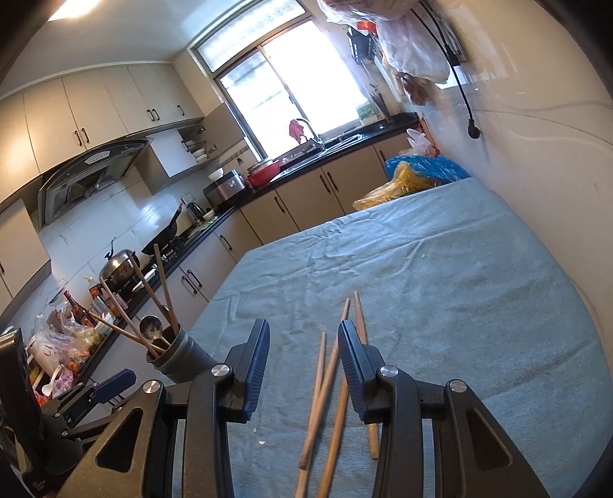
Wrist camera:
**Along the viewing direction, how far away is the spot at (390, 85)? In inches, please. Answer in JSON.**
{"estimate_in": 47.5}

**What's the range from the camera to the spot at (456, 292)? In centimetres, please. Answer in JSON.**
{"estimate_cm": 24.3}

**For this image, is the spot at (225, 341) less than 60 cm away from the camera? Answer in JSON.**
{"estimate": true}

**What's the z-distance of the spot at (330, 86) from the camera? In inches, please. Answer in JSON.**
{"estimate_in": 61.5}

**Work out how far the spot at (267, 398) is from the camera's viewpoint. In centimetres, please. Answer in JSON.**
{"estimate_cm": 25.7}

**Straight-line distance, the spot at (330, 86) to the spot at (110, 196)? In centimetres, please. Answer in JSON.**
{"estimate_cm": 197.0}

